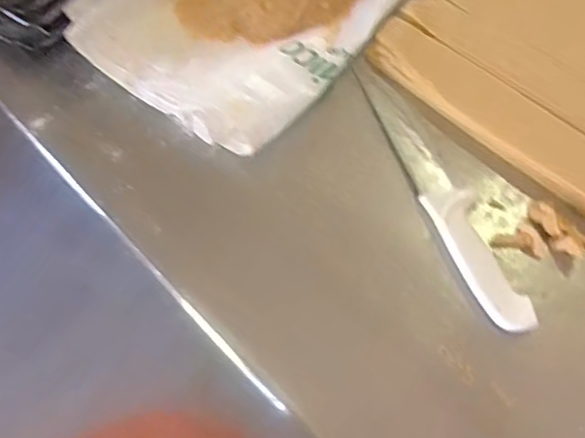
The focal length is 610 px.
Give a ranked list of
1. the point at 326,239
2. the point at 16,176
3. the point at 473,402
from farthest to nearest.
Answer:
the point at 16,176 > the point at 326,239 > the point at 473,402

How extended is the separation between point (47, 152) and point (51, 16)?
0.13 meters

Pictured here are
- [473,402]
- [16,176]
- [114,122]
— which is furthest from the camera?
[16,176]

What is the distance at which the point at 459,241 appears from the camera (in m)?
0.51

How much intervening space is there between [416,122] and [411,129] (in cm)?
1.0

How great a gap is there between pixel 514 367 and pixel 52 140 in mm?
463

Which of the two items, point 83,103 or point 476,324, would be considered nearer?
point 476,324

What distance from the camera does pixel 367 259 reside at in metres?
0.52

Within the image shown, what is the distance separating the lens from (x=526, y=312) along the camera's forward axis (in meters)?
0.48

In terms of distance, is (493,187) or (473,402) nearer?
(473,402)

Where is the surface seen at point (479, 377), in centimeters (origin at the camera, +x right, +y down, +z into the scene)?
(15.0, 12.7, 47.6)

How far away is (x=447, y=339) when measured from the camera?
1.591ft

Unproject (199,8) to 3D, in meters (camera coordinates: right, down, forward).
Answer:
(-0.098, -0.222, 0.643)

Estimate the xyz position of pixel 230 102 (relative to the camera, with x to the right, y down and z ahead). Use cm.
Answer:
(-5.6, -10.6, 55.3)

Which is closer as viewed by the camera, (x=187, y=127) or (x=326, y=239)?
(x=326, y=239)

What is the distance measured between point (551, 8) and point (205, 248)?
0.45 m

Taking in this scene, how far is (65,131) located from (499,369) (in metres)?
0.45

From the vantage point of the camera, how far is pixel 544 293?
0.50 meters

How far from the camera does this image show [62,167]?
1.914 ft

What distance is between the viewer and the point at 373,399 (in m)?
0.48

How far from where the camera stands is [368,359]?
495 millimetres

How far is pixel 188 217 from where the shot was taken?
1.797ft
